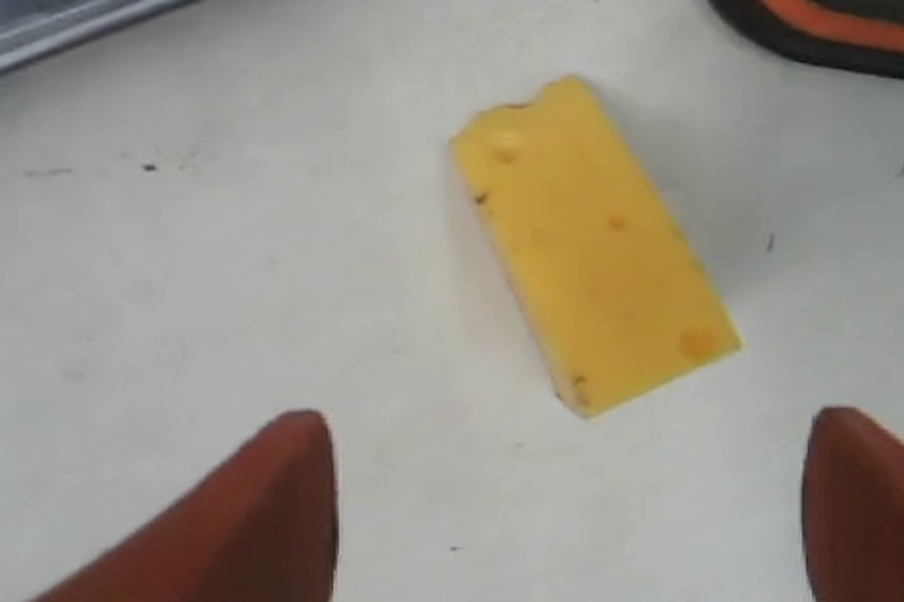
Query: How far must I push the gripper forward so the fingertips line up with the yellow cheese at (626, 312)?
(A) 138 millimeters
(B) 65 millimeters
Result: B
Query: how much to nudge the hand left or right for the yellow cheese at (626, 312)
Result: right by 11 millimeters
